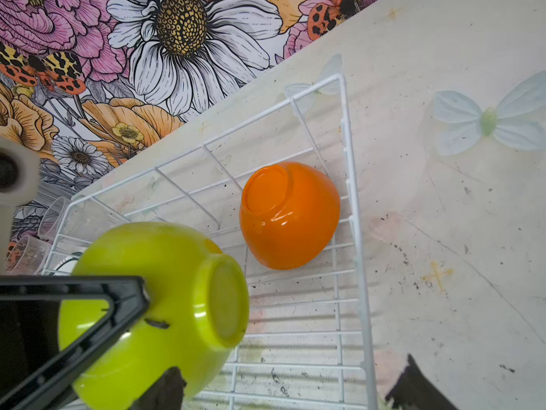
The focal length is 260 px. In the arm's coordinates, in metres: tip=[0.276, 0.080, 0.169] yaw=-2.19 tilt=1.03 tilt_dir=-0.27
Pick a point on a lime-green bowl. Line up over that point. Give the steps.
Lime-green bowl: pixel (194, 278)
Spot straight below the gripper: (382, 376)
Error right in the picture ≈ -0.055 m
Error up in the picture ≈ 0.044 m
Picture right, in the arm's axes = (cos(yaw), sin(yaw)) = (cos(-2.19), sin(-2.19)) = (-0.580, -0.814)
Picture up, in the arm's axes = (-sin(yaw), cos(yaw)) = (0.814, -0.580)
Move = error right × picture right + error up × picture up = -0.055 × (-0.580, -0.814) + 0.044 × (0.814, -0.580) = (0.068, 0.019) m
New position = tip + move = (0.276, 0.080) + (0.068, 0.019) = (0.344, 0.099) m
Length of the move = √(0.068² + 0.019²) = 0.071 m
Lined up before the move (within 0.02 m)? 0.071 ≥ 0.02, so no
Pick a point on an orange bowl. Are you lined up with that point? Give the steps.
Orange bowl: pixel (290, 196)
Spot straight below the gripper: (382, 376)
Error right in the picture ≈ -0.045 m
Error up in the picture ≈ 0.140 m
Picture right, in the arm's axes = (cos(yaw), sin(yaw)) = (cos(-2.19), sin(-2.19)) = (-0.580, -0.814)
Picture up, in the arm's axes = (-sin(yaw), cos(yaw)) = (0.814, -0.580)
Move = error right × picture right + error up × picture up = -0.045 × (-0.580, -0.814) + 0.140 × (0.814, -0.580) = (0.140, -0.045) m
New position = tip + move = (0.276, 0.080) + (0.140, -0.045) = (0.416, 0.035) m
Length of the move = √(0.140² + (-0.045)²) = 0.147 m
Lined up (within 0.02 m)? 0.147 ≥ 0.02, so no
